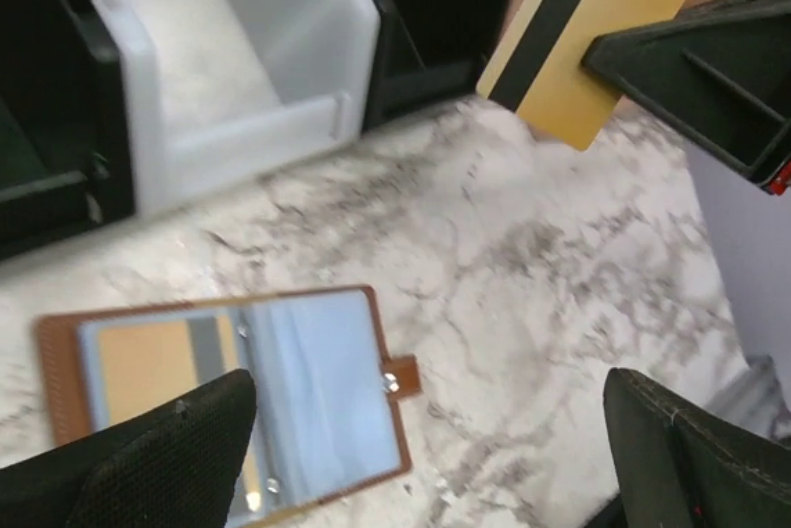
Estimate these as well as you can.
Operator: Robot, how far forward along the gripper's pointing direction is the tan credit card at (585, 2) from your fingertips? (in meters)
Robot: About 0.138 m along the axis.
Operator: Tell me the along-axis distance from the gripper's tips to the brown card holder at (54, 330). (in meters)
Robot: Approx. 0.057 m.
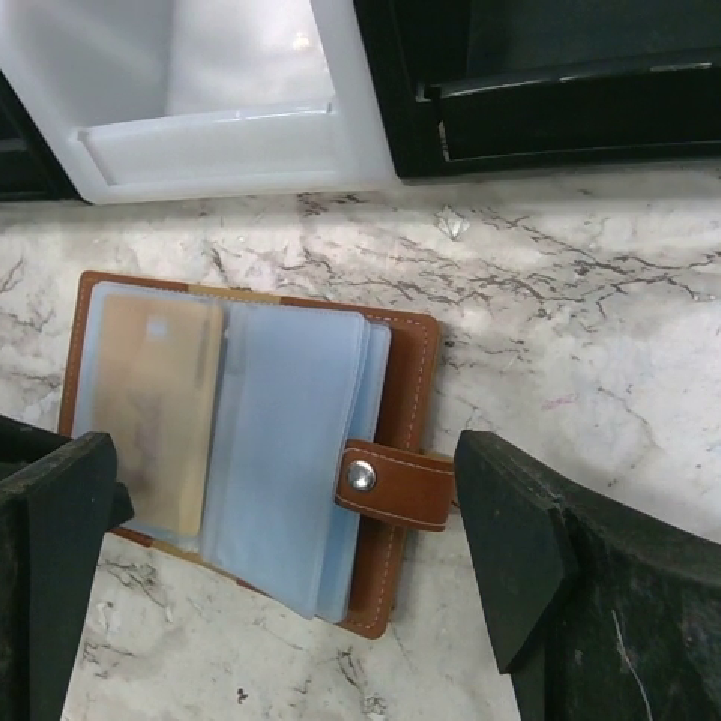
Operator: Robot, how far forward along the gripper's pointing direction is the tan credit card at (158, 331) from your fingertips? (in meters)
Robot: About 0.088 m along the axis.
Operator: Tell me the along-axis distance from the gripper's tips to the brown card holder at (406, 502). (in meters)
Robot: Approx. 0.009 m.
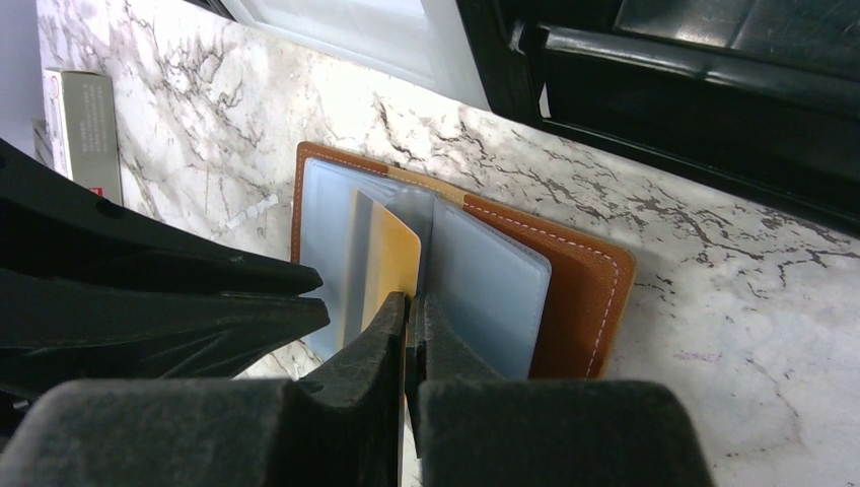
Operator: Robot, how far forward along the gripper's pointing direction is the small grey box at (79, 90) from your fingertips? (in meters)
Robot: About 0.238 m along the axis.
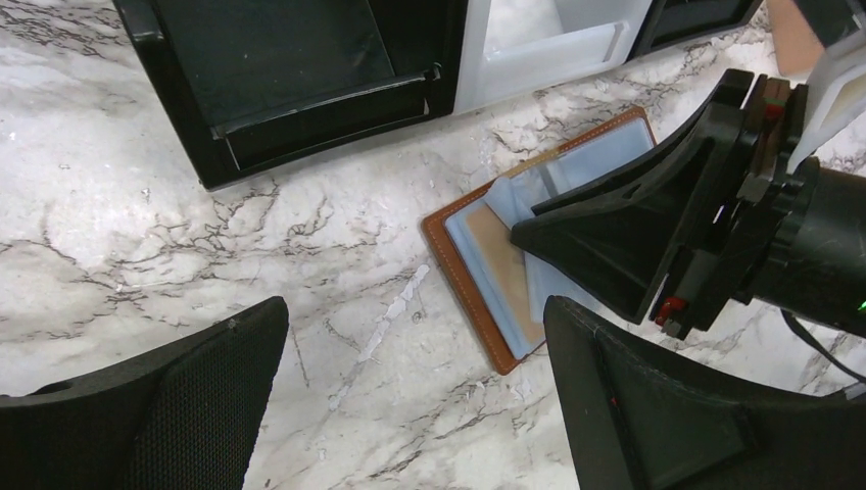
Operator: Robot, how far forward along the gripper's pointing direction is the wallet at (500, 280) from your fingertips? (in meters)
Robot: About 0.069 m along the axis.
